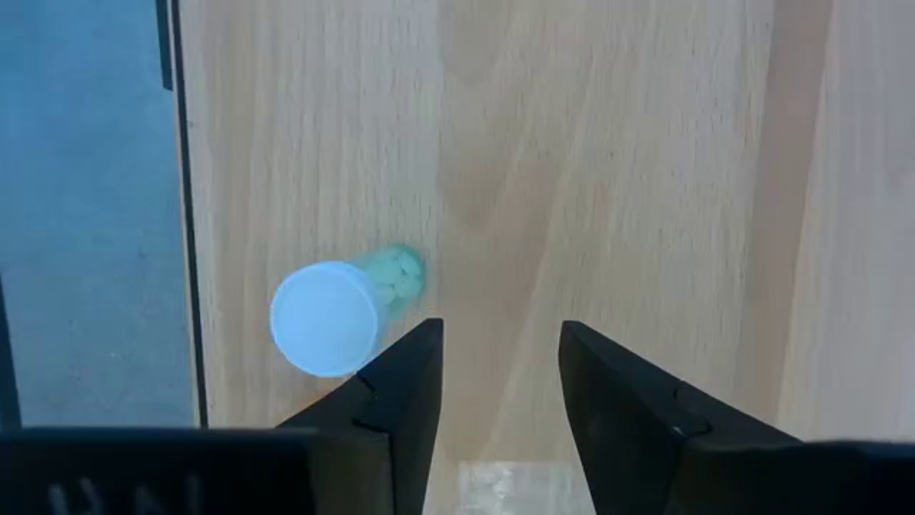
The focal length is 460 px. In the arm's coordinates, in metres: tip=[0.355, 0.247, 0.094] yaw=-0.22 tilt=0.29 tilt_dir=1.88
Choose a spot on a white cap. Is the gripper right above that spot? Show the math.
White cap: at (329, 316)
Going straight down, the gripper lands at: (514, 301)
Offset right in the picture ~ -0.041 m
Offset up in the picture ~ 0.007 m (measured in the arm's xy plane; from this camera angle, the point appears below the landing spot)
Picture right, in the arm's axes = (cos(yaw), sin(yaw)) = (cos(-0.22), sin(-0.22)) = (0.976, -0.218)
Picture up, in the arm's axes = (-sin(yaw), cos(yaw)) = (0.218, 0.976)
Move = offset right * picture right + offset up * picture up = -0.041 * (0.976, -0.218) + 0.007 * (0.218, 0.976) = (-0.038, 0.016) m
New position = tip + move = (0.355, 0.247) + (-0.038, 0.016) = (0.317, 0.263) m
Distance to move = sqrt((-0.038)**2 + 0.016**2) = 0.041 m
Lined up (within 0.02 m)? 0.041 >= 0.02, so no
